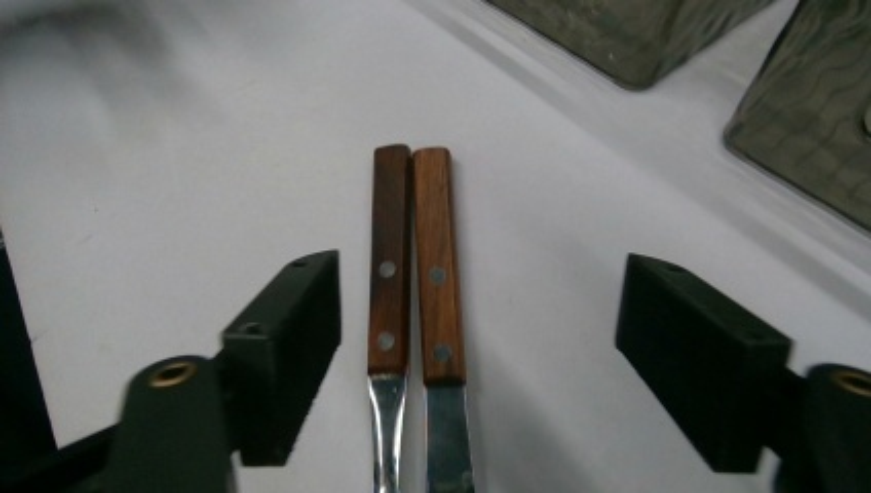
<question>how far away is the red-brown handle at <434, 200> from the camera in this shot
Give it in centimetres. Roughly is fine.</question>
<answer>About 17 cm from the camera.</answer>
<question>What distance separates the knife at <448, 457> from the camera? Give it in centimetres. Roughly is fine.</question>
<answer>About 13 cm from the camera.</answer>
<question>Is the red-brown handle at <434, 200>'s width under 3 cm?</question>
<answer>yep</answer>
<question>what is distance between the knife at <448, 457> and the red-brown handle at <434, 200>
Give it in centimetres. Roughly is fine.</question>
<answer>Close to 9 cm.</answer>
